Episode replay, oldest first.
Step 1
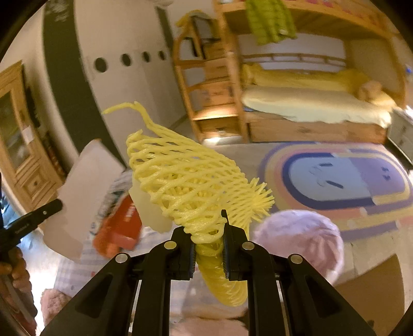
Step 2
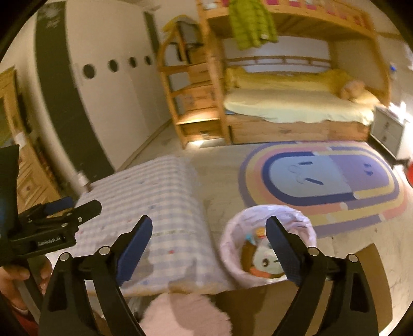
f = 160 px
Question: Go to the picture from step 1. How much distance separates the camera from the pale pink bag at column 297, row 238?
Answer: approximately 17.5 inches

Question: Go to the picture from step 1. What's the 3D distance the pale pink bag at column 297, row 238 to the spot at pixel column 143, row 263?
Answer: approximately 20.8 inches

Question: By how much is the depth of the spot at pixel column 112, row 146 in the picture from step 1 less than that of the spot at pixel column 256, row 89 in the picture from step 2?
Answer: 18.7 inches

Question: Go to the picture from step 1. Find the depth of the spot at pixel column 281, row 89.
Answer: approximately 56.1 inches

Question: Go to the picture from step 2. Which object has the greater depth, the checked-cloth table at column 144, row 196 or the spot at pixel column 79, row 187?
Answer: the spot at pixel column 79, row 187

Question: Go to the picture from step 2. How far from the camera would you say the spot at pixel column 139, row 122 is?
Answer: approximately 69.0 inches

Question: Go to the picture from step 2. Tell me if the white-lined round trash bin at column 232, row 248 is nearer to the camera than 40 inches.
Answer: yes

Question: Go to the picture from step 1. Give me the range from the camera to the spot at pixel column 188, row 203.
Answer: approximately 3.4 inches

